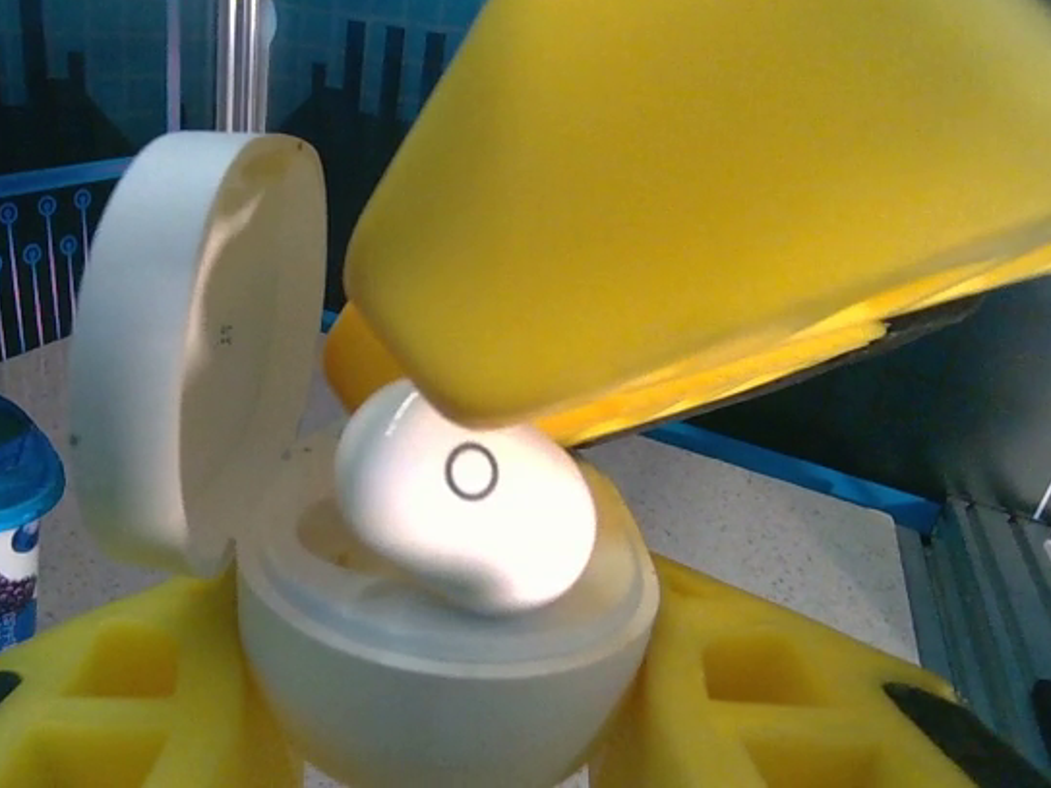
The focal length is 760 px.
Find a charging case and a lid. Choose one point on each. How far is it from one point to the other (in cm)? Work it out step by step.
Charging case: pixel (390, 686), depth ≈ 5.4 cm
Lid: pixel (157, 415), depth ≈ 5.0 cm
Difference across the image ≈ 2.5 cm
Depth difference = 5.4 - 5.0 = 0.4 cm
Straight-line distance = √(difference across the image² + depth difference²) = √(2.5² + 0.4²) = 2.5 cm
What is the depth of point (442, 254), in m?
0.045
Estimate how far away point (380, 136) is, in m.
0.754
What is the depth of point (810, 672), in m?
0.063
